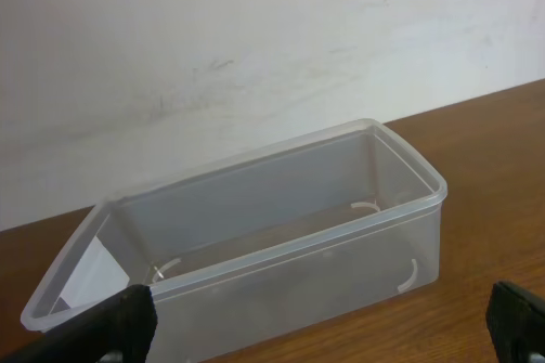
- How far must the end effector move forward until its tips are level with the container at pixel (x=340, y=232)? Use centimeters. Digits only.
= 13.5
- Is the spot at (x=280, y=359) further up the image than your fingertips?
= no
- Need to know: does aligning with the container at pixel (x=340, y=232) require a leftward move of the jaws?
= no
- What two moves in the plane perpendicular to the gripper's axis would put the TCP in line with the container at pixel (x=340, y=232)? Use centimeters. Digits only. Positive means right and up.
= 1.2, -7.1
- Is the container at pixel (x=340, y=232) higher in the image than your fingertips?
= yes
